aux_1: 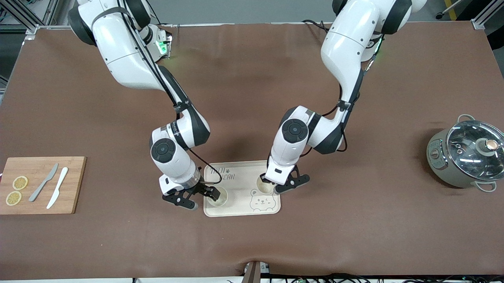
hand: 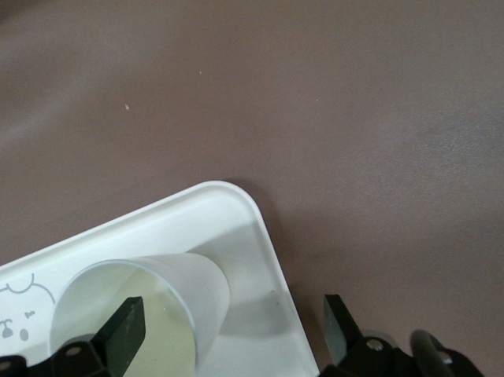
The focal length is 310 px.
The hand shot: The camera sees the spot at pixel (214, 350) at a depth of 0.21 m.
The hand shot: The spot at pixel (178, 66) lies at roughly 0.23 m from the camera.
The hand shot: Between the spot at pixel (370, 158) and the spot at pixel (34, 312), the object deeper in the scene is the spot at pixel (34, 312).
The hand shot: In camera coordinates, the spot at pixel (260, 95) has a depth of 0.22 m.
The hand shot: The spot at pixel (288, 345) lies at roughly 0.20 m from the camera.
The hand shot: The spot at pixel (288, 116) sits 0.21 m from the camera.
